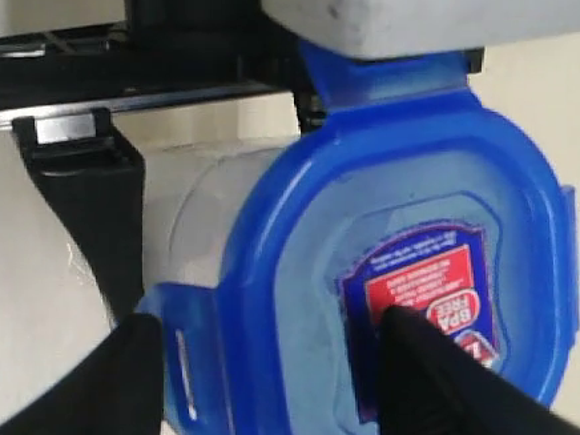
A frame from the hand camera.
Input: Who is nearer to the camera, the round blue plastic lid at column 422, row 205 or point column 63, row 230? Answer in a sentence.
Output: Checking the round blue plastic lid at column 422, row 205 against point column 63, row 230, the one with less depth is the round blue plastic lid at column 422, row 205.
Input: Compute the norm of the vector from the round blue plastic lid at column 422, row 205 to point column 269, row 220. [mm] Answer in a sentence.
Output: From the round blue plastic lid at column 422, row 205 to point column 269, row 220 it is 32 millimeters.
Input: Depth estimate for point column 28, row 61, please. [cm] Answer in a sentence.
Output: Measured from the camera, point column 28, row 61 is 12.3 centimeters away.
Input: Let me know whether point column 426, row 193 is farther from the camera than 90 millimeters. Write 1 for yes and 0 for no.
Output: 1
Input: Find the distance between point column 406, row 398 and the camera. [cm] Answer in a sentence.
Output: The estimated depth of point column 406, row 398 from the camera is 10.0 centimeters.
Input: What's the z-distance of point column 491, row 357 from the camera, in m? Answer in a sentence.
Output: From the lens, point column 491, row 357 is about 0.138 meters away.
